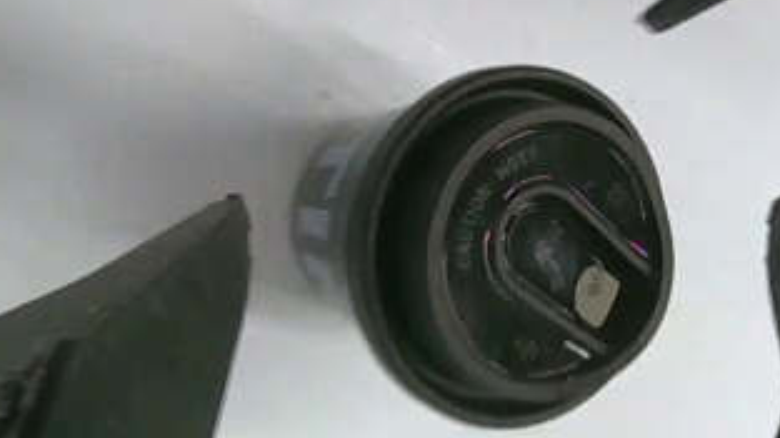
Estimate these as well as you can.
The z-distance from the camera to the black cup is 22.6 cm.
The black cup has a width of 8.2 cm.
